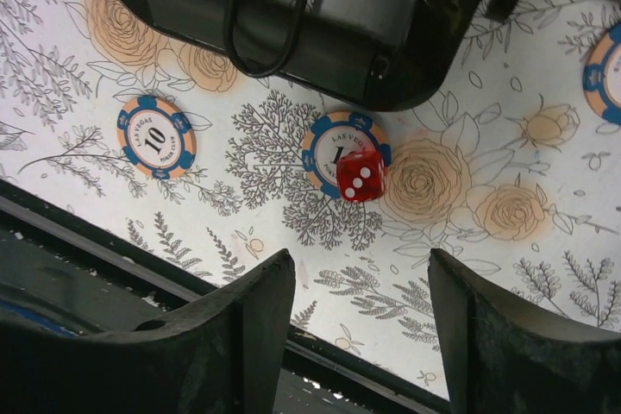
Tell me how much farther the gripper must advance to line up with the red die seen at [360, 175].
The red die seen at [360, 175] is 23 millimetres ahead.
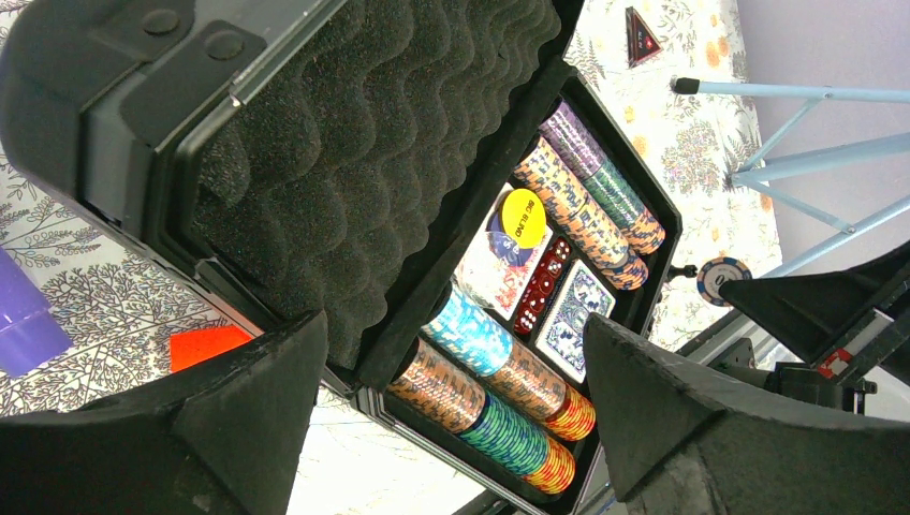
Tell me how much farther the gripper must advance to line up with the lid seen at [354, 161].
The lid seen at [354, 161] is 73 millimetres ahead.
